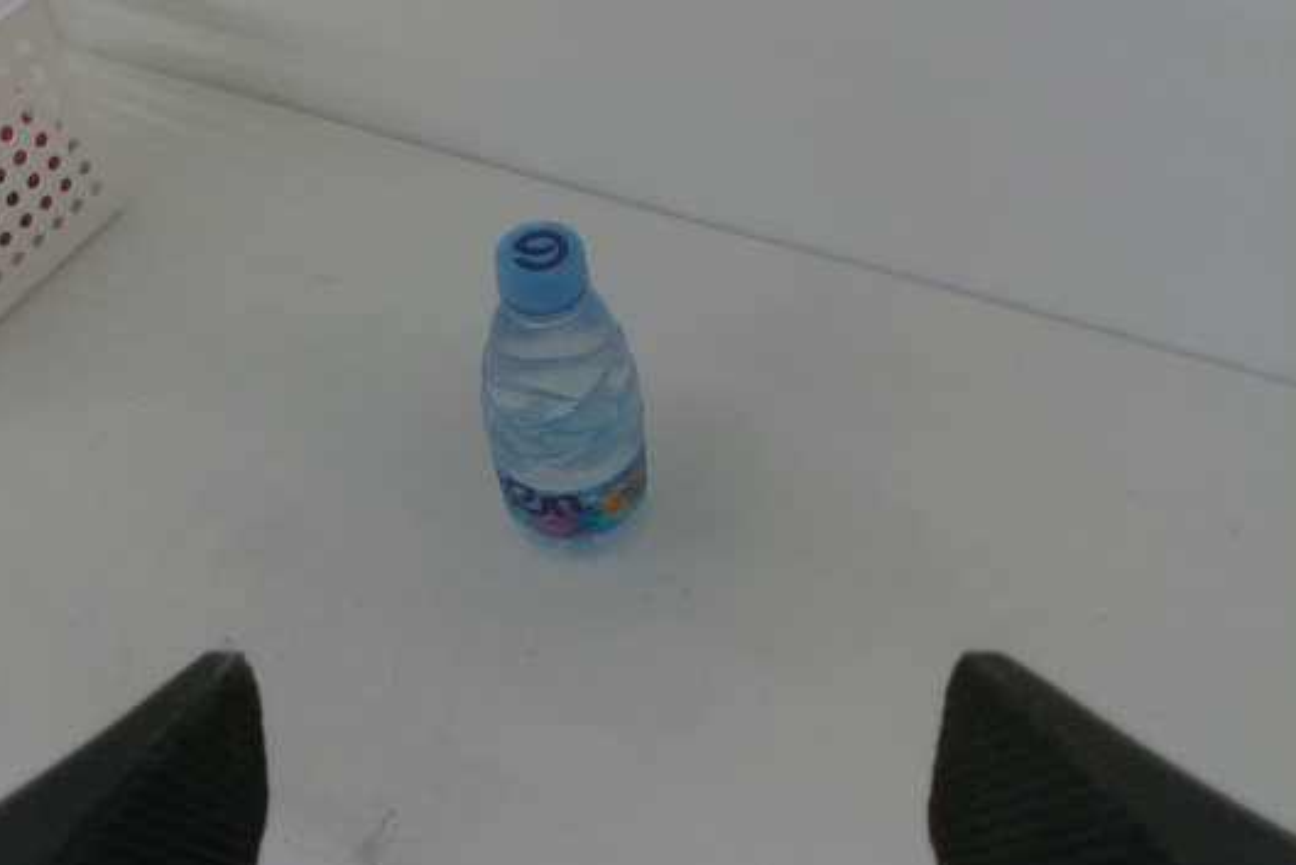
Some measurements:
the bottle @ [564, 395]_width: 0.060 meters
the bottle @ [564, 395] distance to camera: 0.413 meters
